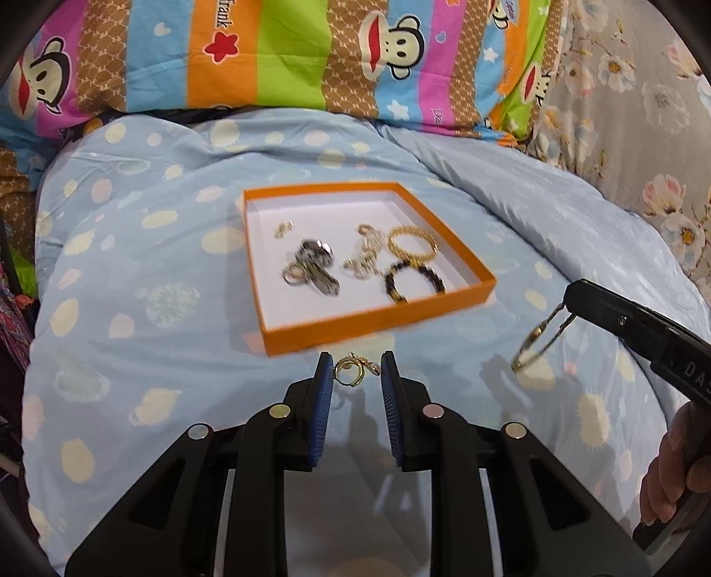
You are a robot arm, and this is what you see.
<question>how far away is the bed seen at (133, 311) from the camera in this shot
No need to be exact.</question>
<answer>18 cm.</answer>
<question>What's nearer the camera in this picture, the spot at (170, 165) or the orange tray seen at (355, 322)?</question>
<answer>The orange tray seen at (355, 322).</answer>
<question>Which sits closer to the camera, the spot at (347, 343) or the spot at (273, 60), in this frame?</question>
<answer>The spot at (347, 343).</answer>
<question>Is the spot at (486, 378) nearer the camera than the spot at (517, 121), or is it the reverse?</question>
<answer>The spot at (486, 378).</answer>
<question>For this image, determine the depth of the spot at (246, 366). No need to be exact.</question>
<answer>17 cm.</answer>
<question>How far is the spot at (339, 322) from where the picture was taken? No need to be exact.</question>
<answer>18 cm.</answer>
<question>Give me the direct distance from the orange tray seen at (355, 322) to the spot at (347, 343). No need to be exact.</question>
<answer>2 cm.</answer>
